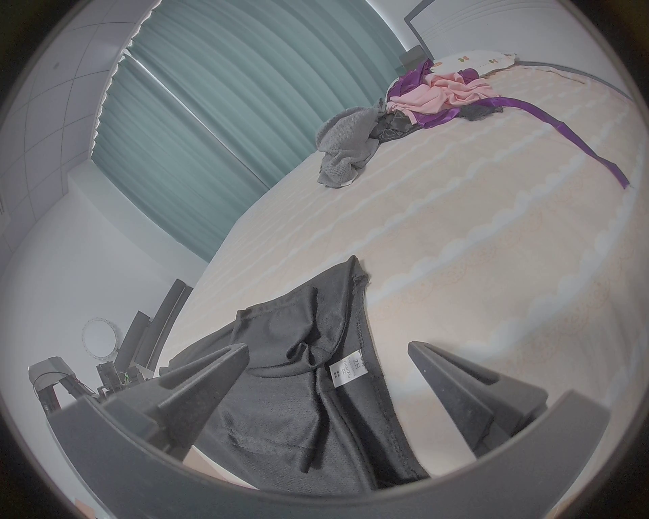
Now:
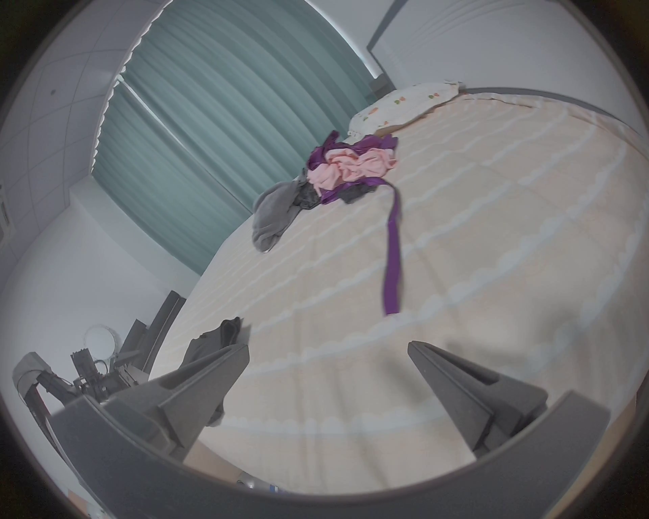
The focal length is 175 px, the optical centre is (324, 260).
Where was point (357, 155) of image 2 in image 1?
[464, 82]
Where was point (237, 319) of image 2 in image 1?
[356, 260]
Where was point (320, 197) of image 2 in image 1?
[417, 123]
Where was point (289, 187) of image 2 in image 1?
[370, 113]
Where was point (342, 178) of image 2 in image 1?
[449, 102]
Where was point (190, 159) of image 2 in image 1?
[201, 131]
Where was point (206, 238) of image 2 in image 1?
[216, 221]
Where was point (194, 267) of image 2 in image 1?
[201, 254]
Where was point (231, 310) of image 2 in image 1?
[308, 262]
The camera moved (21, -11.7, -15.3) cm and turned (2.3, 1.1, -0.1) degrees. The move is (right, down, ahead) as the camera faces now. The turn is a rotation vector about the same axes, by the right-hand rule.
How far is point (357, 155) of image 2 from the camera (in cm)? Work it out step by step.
In image 1: (464, 82)
Lens distortion: too large to triangulate
Estimated depth ≈ 36.5 cm
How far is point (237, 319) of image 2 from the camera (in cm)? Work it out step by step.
In image 1: (356, 260)
Lens distortion: too large to triangulate
Estimated depth ≈ 33.2 cm
